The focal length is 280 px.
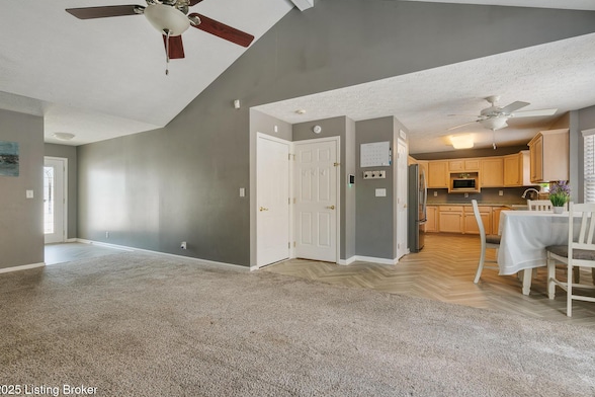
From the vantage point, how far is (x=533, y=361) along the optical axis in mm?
1835

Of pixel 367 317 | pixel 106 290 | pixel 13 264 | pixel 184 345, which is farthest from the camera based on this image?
pixel 13 264

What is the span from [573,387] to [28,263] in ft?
21.6

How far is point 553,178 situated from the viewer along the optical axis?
429cm

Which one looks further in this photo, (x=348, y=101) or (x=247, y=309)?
(x=348, y=101)

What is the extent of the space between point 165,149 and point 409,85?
429cm

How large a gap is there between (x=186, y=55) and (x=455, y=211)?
7.33 metres

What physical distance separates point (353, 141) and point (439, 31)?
211 centimetres

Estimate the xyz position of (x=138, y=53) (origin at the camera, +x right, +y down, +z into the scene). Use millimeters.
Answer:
(-2065, -1893, 3713)

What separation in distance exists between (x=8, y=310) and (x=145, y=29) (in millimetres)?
3304

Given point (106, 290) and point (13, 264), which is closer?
point (106, 290)

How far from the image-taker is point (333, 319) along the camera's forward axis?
2503mm

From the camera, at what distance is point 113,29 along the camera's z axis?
332 cm

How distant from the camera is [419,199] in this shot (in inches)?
215

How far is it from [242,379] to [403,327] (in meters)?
1.35

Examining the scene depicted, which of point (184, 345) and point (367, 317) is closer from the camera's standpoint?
point (184, 345)

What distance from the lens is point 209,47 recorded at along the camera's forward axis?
397 cm

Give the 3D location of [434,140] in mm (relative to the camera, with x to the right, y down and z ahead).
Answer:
(3136, -1325, 6268)

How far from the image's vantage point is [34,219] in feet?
15.5

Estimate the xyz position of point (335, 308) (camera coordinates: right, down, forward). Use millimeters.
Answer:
(377, 1068, 2752)

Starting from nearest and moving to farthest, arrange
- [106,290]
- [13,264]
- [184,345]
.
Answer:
[184,345] → [106,290] → [13,264]

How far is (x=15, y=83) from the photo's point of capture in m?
3.63

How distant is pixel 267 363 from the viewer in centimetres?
187
